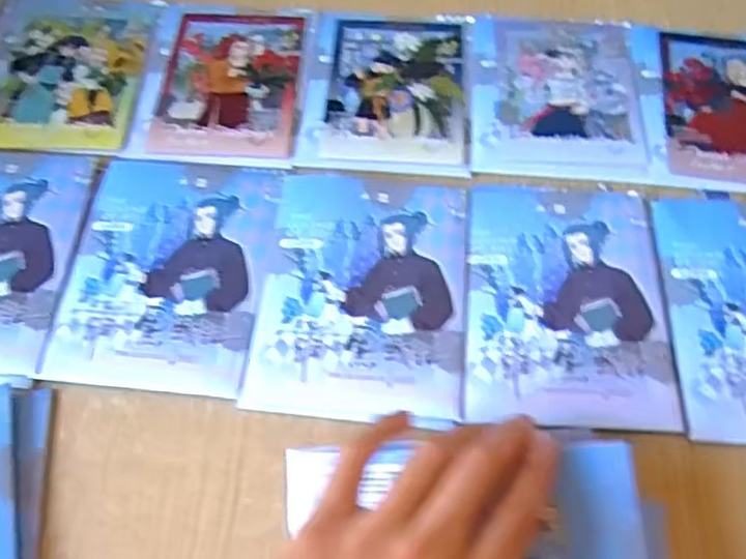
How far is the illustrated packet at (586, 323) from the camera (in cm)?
38.2
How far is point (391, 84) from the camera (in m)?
0.468
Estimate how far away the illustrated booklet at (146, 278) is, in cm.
39.4
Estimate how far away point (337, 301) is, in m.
0.383
